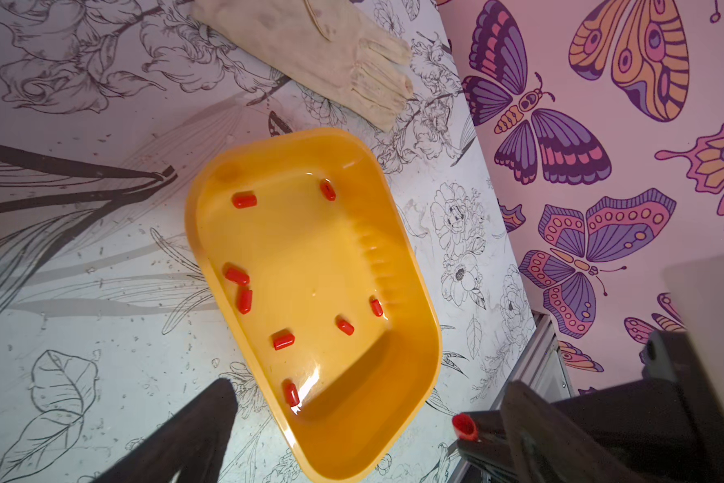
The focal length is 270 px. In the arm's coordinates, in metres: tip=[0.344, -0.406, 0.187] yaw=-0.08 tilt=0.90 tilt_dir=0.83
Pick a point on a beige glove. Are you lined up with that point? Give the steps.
Beige glove: pixel (314, 38)
Spot straight below the gripper: (244, 339)
Error right in the picture ≈ 0.044 m
Error up in the picture ≈ 0.293 m
Picture right, in the arm's axes = (cos(yaw), sin(yaw)) = (cos(-0.08), sin(-0.08)) = (0.997, -0.080)
Picture up, in the arm's axes = (-sin(yaw), cos(yaw)) = (0.080, 0.997)
Move = error right × picture right + error up × picture up = 0.044 × (0.997, -0.080) + 0.293 × (0.080, 0.997) = (0.067, 0.289) m
New position = tip + move = (0.344, -0.406) + (0.067, 0.289) = (0.411, -0.117) m
Length of the move = √(0.067² + 0.289²) = 0.297 m
Lined up (within 0.02 m)? 0.297 ≥ 0.02, so no
